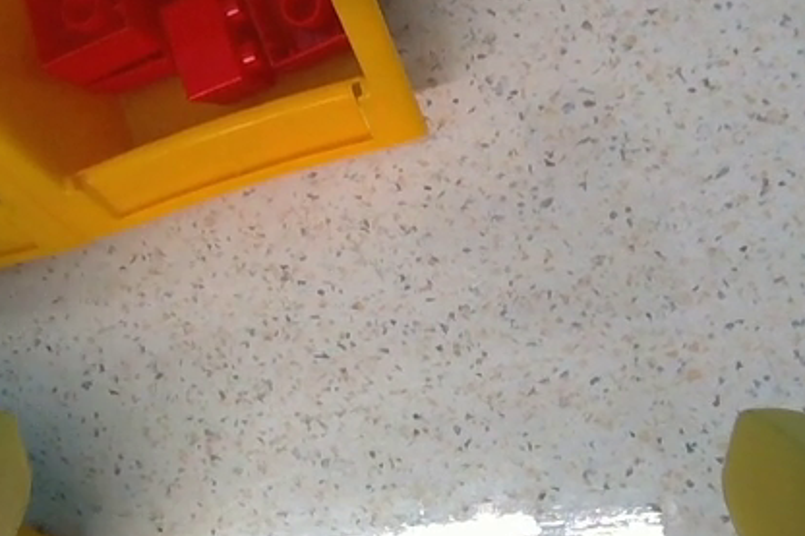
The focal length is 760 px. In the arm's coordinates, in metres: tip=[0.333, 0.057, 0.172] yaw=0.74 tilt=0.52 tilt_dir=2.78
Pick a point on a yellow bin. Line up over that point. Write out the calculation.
Yellow bin: pixel (242, 149)
Where the gripper would land: (492, 269)
Gap right in the picture ~ -0.070 m
Gap up in the picture ~ 0.039 m
Picture right, in the arm's axes = (cos(yaw), sin(yaw)) = (cos(0.74), sin(0.74)) = (0.738, 0.674)
Picture up, in the arm's axes = (-sin(yaw), cos(yaw)) = (-0.674, 0.738)
Move = gap right * picture right + gap up * picture up = -0.070 * (0.738, 0.674) + 0.039 * (-0.674, 0.738) = (-0.078, -0.018) m
New position = tip + move = (0.333, 0.057) + (-0.078, -0.018) = (0.255, 0.039) m
Distance to move = sqrt((-0.078)**2 + (-0.018)**2) = 0.080 m
Lined up before moving (within 0.02 m)? 0.080 >= 0.02, so no
